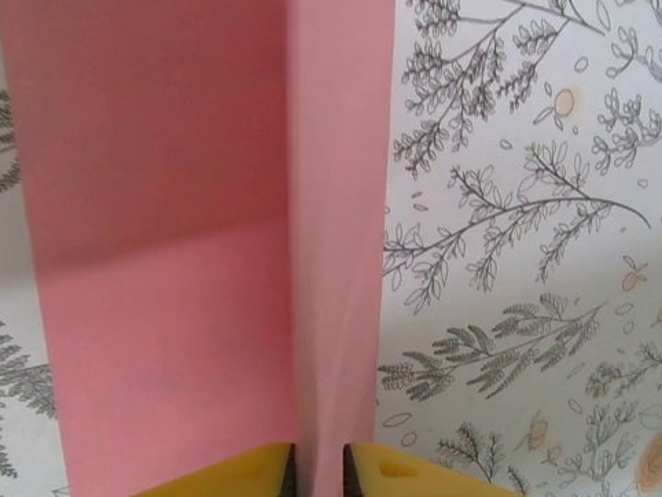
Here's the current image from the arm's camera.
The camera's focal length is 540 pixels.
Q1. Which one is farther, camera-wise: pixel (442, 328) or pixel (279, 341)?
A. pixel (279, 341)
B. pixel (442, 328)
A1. B. pixel (442, 328)

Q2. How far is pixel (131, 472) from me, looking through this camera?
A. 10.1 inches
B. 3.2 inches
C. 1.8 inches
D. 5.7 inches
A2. D. 5.7 inches

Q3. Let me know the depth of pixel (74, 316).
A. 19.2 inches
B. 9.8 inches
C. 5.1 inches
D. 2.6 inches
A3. C. 5.1 inches

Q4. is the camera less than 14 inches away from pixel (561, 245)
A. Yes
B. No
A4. A. Yes

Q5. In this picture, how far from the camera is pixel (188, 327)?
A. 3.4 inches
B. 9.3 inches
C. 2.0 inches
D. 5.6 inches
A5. D. 5.6 inches

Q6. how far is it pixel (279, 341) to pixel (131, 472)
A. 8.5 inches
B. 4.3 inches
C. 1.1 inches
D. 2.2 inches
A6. D. 2.2 inches

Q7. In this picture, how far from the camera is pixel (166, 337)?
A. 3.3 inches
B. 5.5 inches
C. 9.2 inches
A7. B. 5.5 inches

